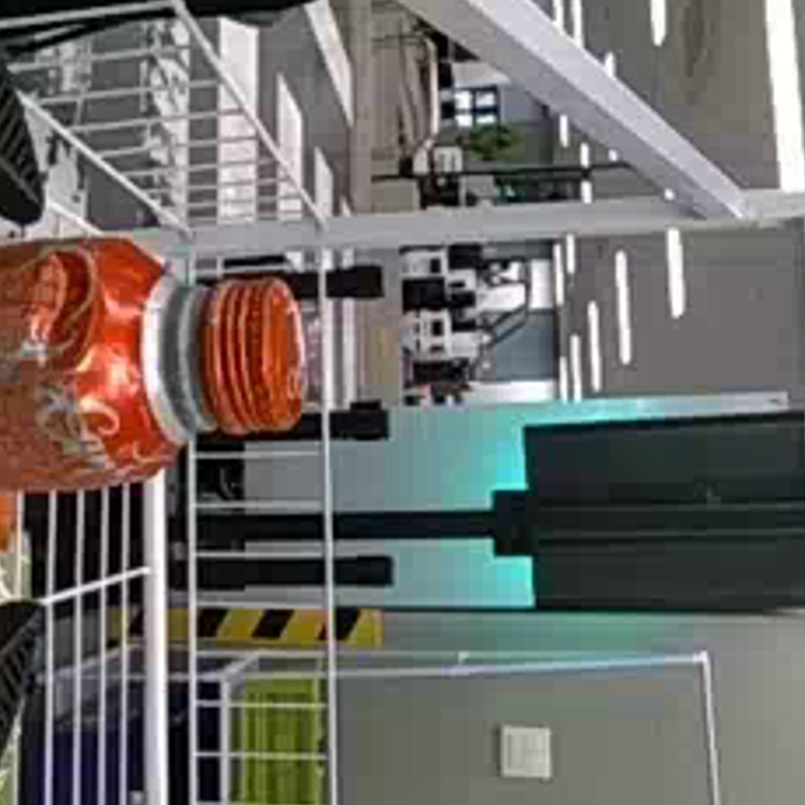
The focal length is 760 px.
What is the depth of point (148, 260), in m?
0.190
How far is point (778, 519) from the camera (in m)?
1.222
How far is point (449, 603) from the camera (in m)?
1.967
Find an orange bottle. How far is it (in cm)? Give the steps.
Position in the image: (19, 365)
Edges: (21, 247), (30, 488)
Span in pixels = √((30 − 21)² + (488 − 247)²) = 241 px
True span ≈ 5.8 cm
Distance = focal length × true span / span in pixels = 760 × 5.8 / 241 = 18.3 cm
